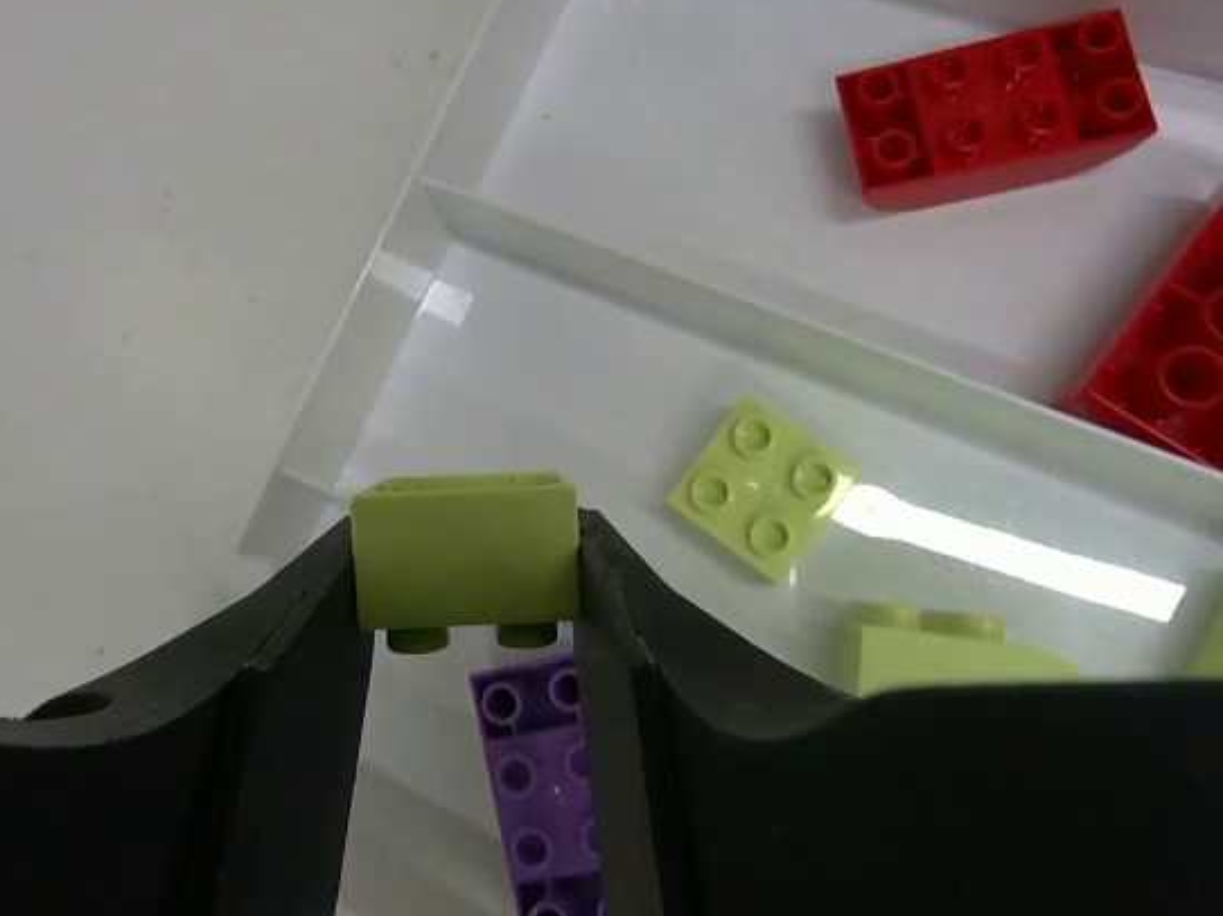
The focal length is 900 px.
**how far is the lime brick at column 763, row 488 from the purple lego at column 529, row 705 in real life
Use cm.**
7.3 centimetres

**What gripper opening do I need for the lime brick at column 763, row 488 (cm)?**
3.1 centimetres

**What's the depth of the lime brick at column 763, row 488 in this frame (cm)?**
20.0 centimetres

